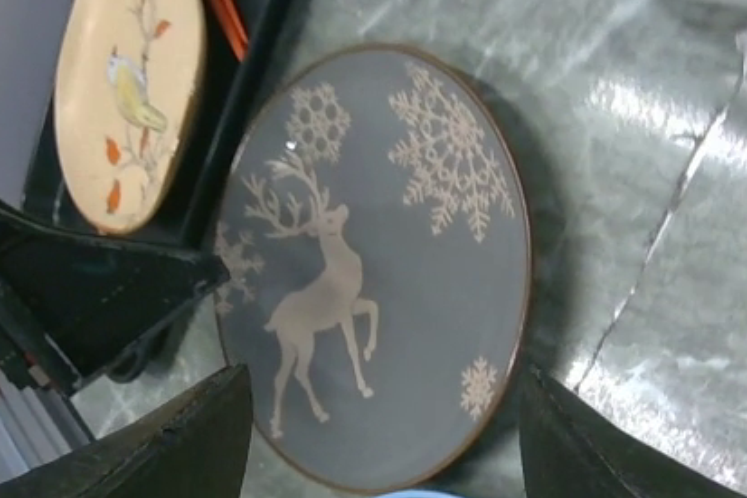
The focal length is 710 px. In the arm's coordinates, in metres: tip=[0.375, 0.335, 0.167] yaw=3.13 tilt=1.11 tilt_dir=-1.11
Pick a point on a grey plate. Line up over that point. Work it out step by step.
Grey plate: pixel (375, 227)
Spot straight below the gripper: (674, 361)
Offset right in the image: about -0.144 m
Offset up in the image: about 0.061 m
Image right, in the arm's axes = (cos(yaw), sin(yaw)) = (cos(3.13), sin(3.13)) = (-1.000, 0.012)
Image up, in the arm's axes = (-sin(yaw), cos(yaw)) = (-0.012, -1.000)
Move = offset right * image right + offset up * image up = -0.144 * (-1.000, 0.012) + 0.061 * (-0.012, -1.000) = (0.143, -0.063) m
New position = tip + move = (0.375, 0.335) + (0.143, -0.063) = (0.518, 0.272) m
Distance to move = sqrt(0.143^2 + (-0.063)^2) = 0.156 m
Lined up to begin with (within 0.02 m)? 0.156 >= 0.02, so no
